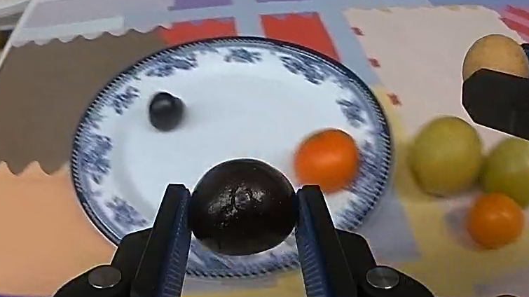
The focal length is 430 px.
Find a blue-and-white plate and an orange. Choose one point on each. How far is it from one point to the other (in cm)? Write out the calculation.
Blue-and-white plate: pixel (253, 97), depth ≈ 33.1 cm
Orange: pixel (326, 160), depth ≈ 24.2 cm
Gap across the image ≈ 5.3 cm
Depth gap = 33.1 − 24.2 = 8.9 cm
Distance = √(gap across the image² + depth gap²) = √(5.3² + 8.9²) = 10.4 cm
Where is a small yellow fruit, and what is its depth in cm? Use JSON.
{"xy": [494, 52], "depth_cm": 13.0}
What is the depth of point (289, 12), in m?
0.434
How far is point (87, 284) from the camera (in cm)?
7.3
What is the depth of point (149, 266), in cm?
8.0
